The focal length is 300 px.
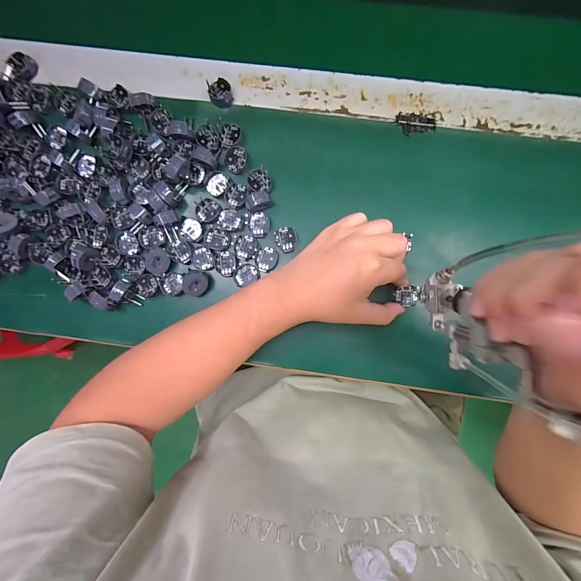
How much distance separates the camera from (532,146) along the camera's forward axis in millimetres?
338

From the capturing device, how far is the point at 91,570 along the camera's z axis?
19.1 cm

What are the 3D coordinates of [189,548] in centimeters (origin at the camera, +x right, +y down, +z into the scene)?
(-6.9, 17.6, 20.7)

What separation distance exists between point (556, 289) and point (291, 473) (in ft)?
0.83

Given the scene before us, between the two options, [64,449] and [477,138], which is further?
[477,138]

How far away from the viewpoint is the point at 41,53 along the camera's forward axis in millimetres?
354

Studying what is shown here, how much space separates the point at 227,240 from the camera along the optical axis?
34.6 centimetres

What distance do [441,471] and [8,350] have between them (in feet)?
3.85

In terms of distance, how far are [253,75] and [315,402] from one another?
0.40 metres

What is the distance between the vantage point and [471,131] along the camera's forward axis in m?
0.34

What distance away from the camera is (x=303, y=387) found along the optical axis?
39.9 centimetres

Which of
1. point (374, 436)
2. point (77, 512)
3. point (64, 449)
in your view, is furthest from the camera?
point (374, 436)

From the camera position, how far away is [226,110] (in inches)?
13.88

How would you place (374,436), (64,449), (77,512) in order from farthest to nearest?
(374,436), (64,449), (77,512)

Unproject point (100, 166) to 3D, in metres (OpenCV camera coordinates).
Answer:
(-0.220, -0.144, 0.352)

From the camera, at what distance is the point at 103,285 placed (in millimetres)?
353

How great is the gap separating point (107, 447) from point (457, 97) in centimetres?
49.6

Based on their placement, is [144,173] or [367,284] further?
[144,173]

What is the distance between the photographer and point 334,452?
12.16 inches

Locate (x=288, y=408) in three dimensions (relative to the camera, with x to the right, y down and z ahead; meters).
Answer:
(-0.002, 0.143, 0.365)

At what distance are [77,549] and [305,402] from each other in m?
0.24

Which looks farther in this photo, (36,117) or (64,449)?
(36,117)

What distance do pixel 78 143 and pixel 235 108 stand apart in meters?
0.19
